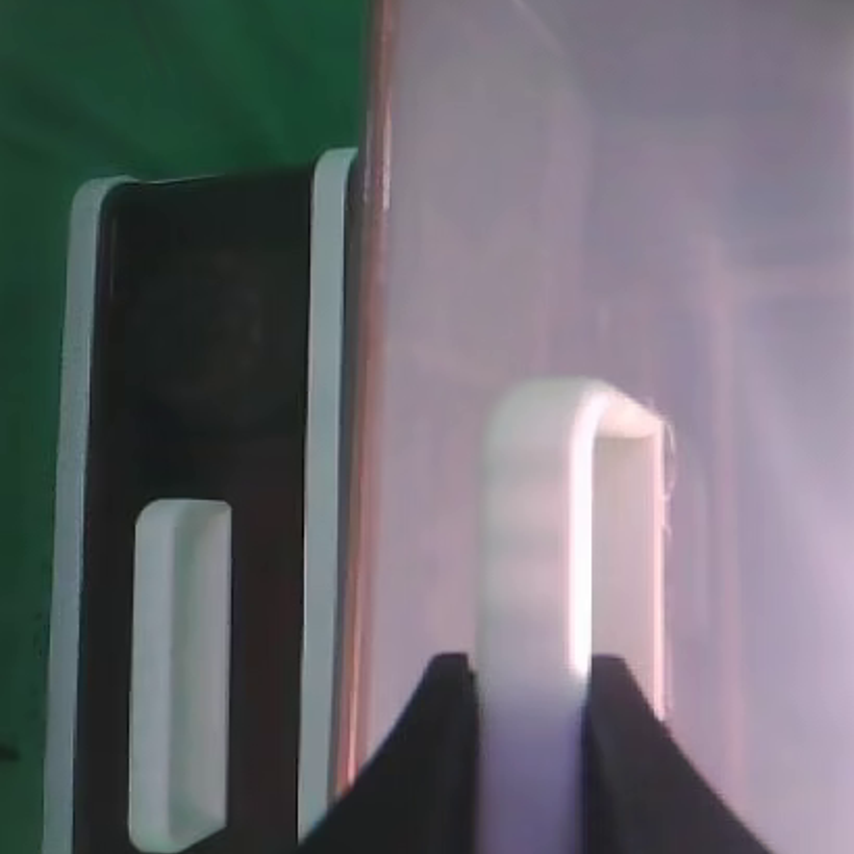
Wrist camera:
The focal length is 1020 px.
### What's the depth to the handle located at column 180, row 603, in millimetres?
299 mm

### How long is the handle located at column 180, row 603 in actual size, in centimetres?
9.8 cm

